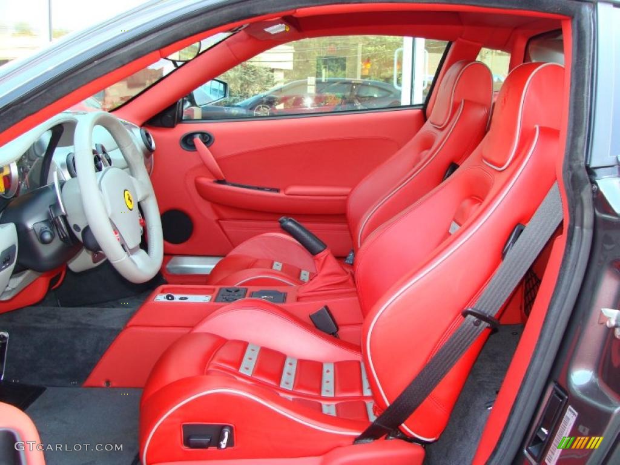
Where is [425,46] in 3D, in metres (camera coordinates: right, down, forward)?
(0.52, -0.84, 2.85)

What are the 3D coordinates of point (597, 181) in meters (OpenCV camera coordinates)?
(0.48, -0.08, 1.04)

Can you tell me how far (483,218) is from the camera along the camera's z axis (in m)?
1.25

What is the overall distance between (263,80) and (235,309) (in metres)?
1.43

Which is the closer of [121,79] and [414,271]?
[121,79]

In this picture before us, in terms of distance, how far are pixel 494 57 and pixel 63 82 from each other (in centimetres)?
187

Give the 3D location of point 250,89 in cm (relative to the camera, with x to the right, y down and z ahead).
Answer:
(-27, -65, 288)

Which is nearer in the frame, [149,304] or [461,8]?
[461,8]

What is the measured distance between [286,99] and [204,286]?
1115mm

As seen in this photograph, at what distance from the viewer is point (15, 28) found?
5.07m

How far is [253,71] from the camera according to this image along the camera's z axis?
9.12 feet

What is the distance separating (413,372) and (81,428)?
3.74 feet

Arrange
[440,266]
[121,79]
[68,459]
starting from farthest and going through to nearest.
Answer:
1. [68,459]
2. [440,266]
3. [121,79]

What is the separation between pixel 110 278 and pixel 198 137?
786mm

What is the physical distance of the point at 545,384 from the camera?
3.76 feet

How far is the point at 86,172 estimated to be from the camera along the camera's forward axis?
152cm

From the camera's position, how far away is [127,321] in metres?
2.03

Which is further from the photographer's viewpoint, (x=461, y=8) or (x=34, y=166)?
(x=34, y=166)

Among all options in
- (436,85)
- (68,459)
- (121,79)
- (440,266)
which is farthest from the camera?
(436,85)

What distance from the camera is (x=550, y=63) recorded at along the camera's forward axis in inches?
52.2

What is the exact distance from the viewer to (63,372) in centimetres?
206

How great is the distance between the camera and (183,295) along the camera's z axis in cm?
209

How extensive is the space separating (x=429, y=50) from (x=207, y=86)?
1.01 meters
